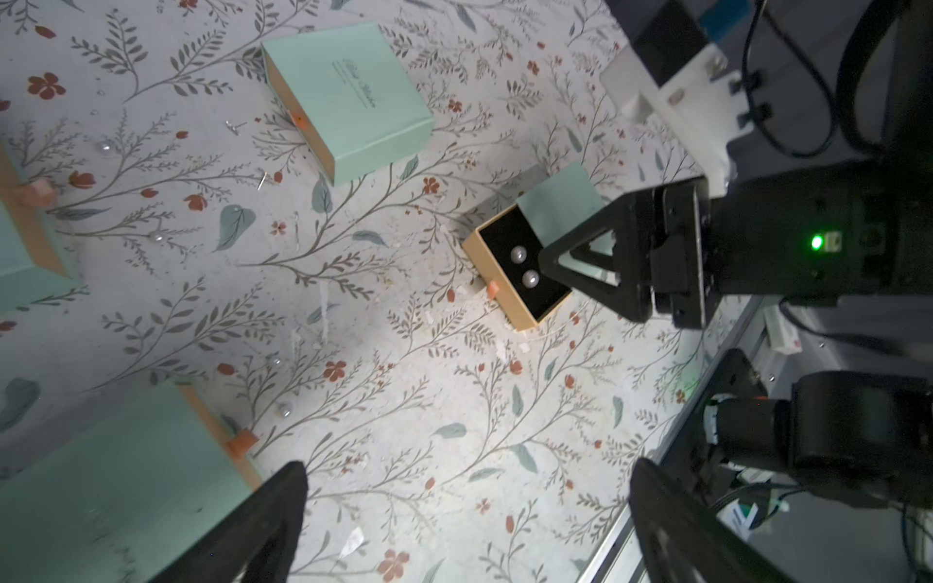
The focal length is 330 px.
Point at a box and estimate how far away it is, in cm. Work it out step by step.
Pixel: (345, 90)
Edges: (296, 125), (398, 60)
Span in pixels = sqrt((398 - 296)^2 + (125 - 60)^2) = 121 px
Real span ≈ 9.3 cm
Distance = focal length * real span / span in pixels = 330 * 9.3 / 121 = 25.4 cm
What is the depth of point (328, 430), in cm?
21.3
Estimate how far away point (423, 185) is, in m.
0.285
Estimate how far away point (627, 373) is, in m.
0.326
